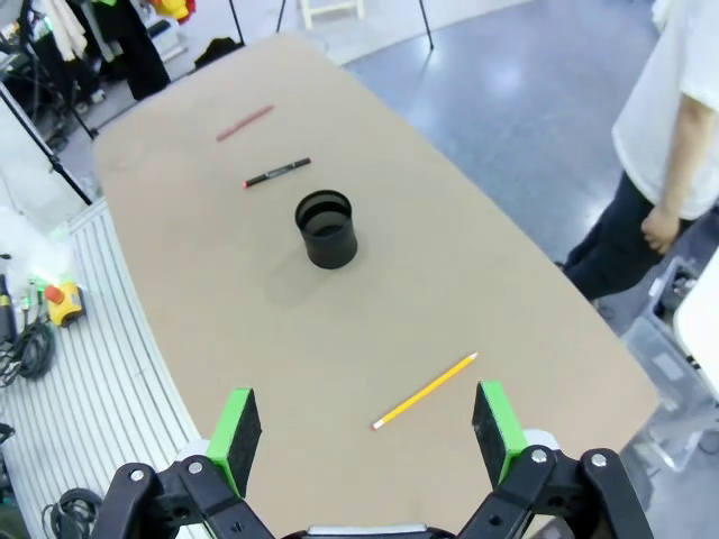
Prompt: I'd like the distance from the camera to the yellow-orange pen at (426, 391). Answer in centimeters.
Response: 54.2

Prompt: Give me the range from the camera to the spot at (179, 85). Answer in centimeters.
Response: 89.4

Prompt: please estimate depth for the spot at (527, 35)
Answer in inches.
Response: 92.4

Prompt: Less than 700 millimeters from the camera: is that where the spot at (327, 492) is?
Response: yep

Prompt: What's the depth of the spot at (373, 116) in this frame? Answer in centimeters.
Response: 77.4

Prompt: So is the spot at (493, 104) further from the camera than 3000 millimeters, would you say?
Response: nope

